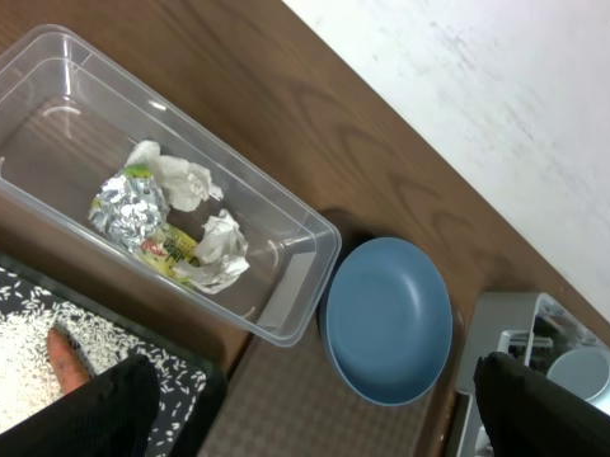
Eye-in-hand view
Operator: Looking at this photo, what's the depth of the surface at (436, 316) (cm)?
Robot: Estimated at 55.8 cm.
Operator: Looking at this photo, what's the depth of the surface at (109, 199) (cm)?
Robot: Estimated at 38.4 cm.
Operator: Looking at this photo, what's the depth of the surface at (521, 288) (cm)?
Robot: Estimated at 72.7 cm.
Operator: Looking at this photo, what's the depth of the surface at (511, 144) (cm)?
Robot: Estimated at 59.8 cm.
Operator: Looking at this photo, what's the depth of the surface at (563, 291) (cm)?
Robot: Estimated at 79.3 cm.
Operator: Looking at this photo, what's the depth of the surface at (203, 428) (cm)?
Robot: Estimated at 41.2 cm.
